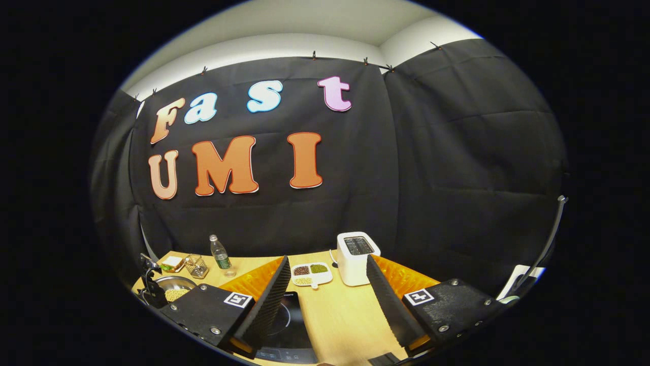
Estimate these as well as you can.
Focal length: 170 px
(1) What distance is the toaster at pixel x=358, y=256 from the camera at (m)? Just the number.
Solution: 0.420
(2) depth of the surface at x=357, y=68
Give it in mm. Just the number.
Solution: 825
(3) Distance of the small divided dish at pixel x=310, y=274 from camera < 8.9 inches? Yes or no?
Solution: no
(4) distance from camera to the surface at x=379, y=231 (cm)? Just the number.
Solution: 86.2
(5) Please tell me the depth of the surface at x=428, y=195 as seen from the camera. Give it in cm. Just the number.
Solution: 70.8
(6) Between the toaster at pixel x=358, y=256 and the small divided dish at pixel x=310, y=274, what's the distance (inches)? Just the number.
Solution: 9.3
